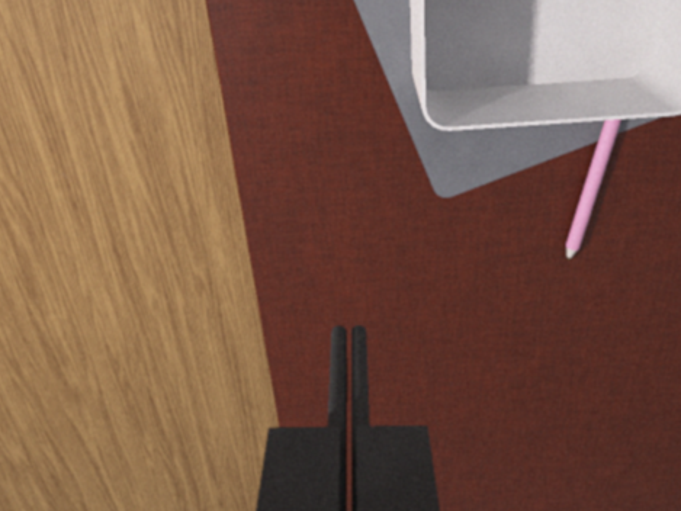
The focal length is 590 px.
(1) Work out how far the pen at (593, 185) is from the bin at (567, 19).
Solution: The actual distance between the pen at (593, 185) and the bin at (567, 19) is close to 5.0 in.
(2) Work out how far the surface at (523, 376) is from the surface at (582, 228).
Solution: The actual distance between the surface at (523, 376) and the surface at (582, 228) is close to 6.8 in.
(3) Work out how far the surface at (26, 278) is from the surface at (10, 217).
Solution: The actual distance between the surface at (26, 278) and the surface at (10, 217) is close to 7.2 in.
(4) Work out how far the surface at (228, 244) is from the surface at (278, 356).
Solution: The actual distance between the surface at (228, 244) and the surface at (278, 356) is close to 38.6 in.
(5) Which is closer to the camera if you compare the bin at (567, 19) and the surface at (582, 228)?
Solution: The nearer to the camera, of the bin at (567, 19) and the surface at (582, 228), is the bin at (567, 19).
